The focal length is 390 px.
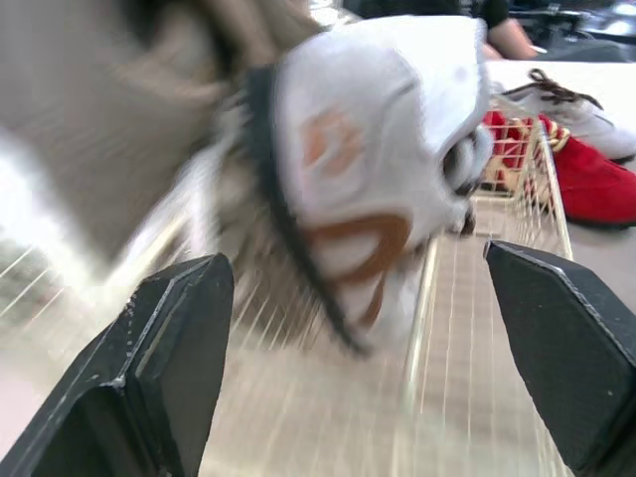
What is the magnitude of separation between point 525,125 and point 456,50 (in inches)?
11.58

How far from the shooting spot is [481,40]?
11.8 centimetres

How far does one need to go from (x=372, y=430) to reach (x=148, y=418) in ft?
0.693

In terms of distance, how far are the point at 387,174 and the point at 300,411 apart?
0.629ft

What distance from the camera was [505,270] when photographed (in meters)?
0.093

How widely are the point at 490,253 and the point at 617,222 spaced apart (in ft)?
1.006

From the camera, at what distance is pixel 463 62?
113 millimetres

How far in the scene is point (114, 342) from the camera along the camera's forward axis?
0.197 ft

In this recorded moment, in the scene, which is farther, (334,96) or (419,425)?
(419,425)

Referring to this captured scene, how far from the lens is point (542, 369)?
77mm

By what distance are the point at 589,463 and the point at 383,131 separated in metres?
0.088

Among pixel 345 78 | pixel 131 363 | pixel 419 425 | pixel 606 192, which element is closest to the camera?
pixel 131 363

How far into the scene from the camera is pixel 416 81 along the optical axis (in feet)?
0.359

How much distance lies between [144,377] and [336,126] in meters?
0.083

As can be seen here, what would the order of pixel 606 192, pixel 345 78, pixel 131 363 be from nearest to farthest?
pixel 131 363
pixel 345 78
pixel 606 192

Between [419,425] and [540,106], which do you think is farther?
[540,106]

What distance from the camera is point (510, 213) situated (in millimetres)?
369

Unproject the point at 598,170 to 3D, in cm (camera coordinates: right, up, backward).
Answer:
(24.1, 5.6, -33.4)

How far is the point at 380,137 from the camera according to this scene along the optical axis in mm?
113

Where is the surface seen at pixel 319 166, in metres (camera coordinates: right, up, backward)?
(0.000, 0.021, -0.116)

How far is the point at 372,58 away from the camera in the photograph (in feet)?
0.362

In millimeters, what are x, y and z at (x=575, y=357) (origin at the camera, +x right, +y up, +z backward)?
(44, -21, -66)
